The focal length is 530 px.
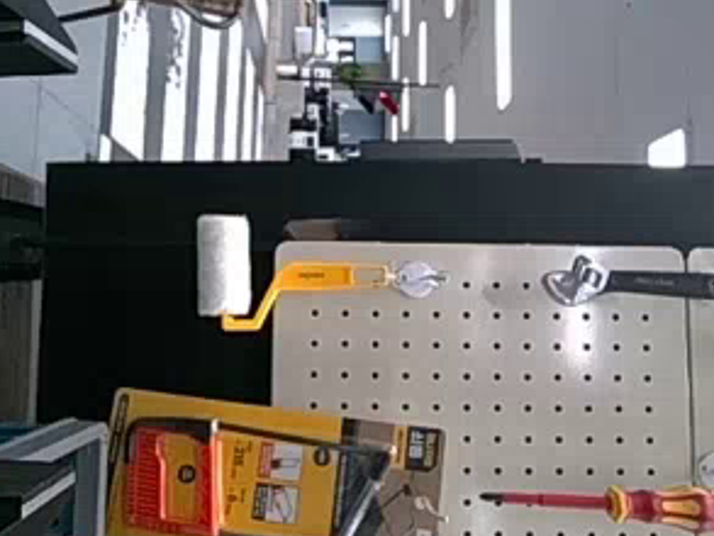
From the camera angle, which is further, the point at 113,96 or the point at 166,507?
the point at 113,96

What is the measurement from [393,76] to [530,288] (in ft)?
18.668

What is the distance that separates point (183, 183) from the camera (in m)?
0.564

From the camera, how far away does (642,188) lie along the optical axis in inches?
22.18

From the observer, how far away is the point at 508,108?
4230 mm

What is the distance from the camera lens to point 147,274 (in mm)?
551

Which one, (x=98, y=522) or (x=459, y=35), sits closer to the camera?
(x=98, y=522)

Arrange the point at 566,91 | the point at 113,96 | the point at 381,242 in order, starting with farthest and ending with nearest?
the point at 566,91, the point at 113,96, the point at 381,242

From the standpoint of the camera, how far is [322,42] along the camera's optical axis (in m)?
5.596

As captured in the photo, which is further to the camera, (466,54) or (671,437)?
(466,54)

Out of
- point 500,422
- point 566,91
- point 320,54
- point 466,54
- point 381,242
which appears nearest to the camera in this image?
point 500,422

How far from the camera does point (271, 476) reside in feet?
1.393

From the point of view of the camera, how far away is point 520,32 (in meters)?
3.939

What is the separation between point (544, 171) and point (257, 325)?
0.342 metres

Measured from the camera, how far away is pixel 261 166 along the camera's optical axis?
1.858 ft

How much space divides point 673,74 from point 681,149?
1.363ft

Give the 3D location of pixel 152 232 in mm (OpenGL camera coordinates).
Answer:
(-221, 38, -559)

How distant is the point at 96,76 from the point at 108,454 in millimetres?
2224

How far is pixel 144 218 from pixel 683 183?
572mm

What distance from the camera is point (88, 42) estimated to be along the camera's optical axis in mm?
2125

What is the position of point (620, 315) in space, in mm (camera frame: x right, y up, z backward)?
(252, -46, -517)

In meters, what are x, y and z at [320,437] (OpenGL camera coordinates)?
(-0.030, -0.138, -0.428)

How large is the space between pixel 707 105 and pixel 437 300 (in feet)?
8.832
